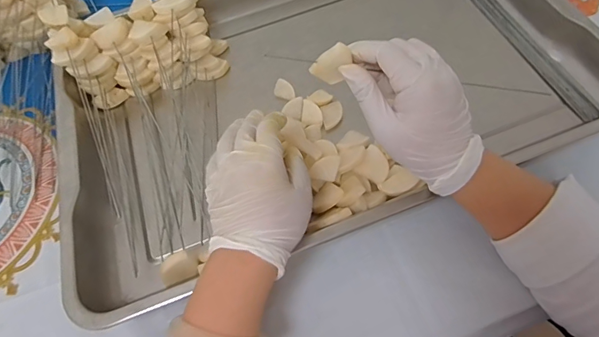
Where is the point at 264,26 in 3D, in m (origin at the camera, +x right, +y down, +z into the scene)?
(-0.047, -0.195, 0.565)

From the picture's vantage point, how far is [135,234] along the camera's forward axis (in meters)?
0.442

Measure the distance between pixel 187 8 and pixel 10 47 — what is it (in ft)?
0.907

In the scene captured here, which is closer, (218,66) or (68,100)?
(68,100)

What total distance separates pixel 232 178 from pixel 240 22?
32.0 centimetres

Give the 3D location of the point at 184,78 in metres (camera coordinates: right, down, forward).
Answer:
(-0.144, -0.114, 0.524)

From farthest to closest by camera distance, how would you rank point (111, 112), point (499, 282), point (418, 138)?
point (111, 112) > point (499, 282) > point (418, 138)

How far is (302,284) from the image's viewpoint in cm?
38.9

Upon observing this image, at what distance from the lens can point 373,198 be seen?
16.23 inches

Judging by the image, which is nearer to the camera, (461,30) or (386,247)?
(386,247)

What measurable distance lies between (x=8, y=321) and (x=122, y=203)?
14.3 centimetres

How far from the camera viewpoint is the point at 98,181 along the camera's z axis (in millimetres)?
441

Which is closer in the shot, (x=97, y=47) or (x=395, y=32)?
(x=97, y=47)

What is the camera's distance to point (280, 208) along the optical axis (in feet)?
1.082

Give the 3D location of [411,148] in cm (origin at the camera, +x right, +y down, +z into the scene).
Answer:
(8.6, -1.6, 31.7)

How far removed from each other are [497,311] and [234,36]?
0.446 metres

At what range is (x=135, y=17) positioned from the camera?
1.613 ft

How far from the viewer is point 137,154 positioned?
487 mm

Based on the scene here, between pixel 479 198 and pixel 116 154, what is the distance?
38.4cm

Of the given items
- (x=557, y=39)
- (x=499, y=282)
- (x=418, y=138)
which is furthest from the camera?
(x=557, y=39)

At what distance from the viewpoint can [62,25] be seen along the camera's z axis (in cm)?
46.3

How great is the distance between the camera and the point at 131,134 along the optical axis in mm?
502

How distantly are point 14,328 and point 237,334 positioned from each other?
0.243 meters
